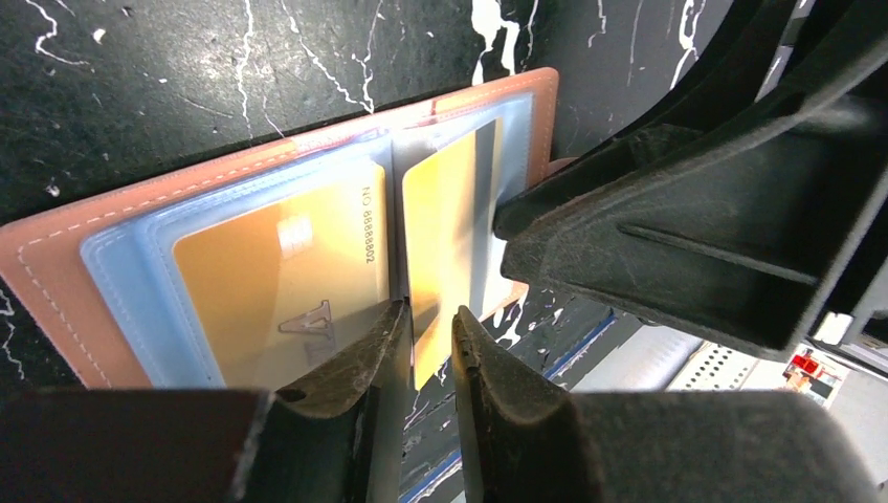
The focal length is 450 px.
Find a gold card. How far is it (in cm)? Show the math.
Position in the image: (285, 267)
Endpoints: (202, 325), (386, 243)
Size in pixels = √((386 − 202)² + (325 − 243)²) = 201 px
Physical size ≈ 5.4 cm
Depth = focal length × physical size / size in pixels = 450 × 5.4 / 201 = 12.1 cm
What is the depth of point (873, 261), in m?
0.116
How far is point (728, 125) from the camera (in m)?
0.116
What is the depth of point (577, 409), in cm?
3.3
